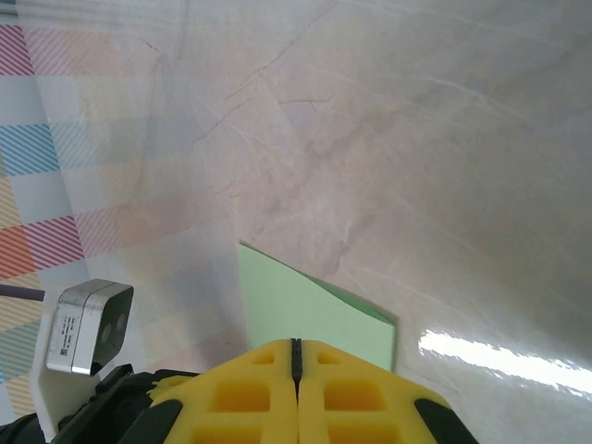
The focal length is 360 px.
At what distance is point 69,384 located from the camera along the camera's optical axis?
0.19m

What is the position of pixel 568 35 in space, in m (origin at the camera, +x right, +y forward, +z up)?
(0.054, 0.070, 0.037)

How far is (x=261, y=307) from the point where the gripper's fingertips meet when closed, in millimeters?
100

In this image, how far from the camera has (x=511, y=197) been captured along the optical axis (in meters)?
0.09

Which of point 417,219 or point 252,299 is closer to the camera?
point 417,219

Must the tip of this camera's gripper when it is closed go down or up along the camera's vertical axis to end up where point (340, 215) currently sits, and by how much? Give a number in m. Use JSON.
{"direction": "up", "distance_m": 0.038}

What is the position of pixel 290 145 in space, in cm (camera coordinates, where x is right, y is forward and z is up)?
(0.0, 14.2, 3.0)

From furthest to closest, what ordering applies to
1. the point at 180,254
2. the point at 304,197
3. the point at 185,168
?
the point at 180,254 > the point at 185,168 > the point at 304,197

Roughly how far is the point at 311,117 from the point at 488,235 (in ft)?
0.23

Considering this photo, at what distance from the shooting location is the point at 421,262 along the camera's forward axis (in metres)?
0.11

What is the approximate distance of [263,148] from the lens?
15.7cm

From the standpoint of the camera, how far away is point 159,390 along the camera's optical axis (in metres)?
0.21

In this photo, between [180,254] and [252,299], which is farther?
[180,254]

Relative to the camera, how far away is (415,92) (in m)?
0.10

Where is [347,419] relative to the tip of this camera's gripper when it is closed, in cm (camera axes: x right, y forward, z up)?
(0.7, -3.6, 0.4)

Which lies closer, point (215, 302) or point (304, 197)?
point (304, 197)

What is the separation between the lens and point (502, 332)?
9.5 centimetres

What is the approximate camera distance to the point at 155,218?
0.29m

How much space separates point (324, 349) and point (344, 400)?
0.045 ft

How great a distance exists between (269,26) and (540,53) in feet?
0.31

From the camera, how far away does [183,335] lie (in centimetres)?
30.9

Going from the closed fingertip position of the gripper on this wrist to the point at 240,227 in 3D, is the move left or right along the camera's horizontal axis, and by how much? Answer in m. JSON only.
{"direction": "left", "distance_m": 0.028}

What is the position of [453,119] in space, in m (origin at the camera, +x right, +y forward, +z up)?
(0.041, 0.091, 0.026)

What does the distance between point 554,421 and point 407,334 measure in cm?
4.2

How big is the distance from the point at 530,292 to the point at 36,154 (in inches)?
30.80

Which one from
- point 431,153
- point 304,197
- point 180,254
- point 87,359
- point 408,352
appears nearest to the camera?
point 431,153

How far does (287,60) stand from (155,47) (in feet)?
0.41
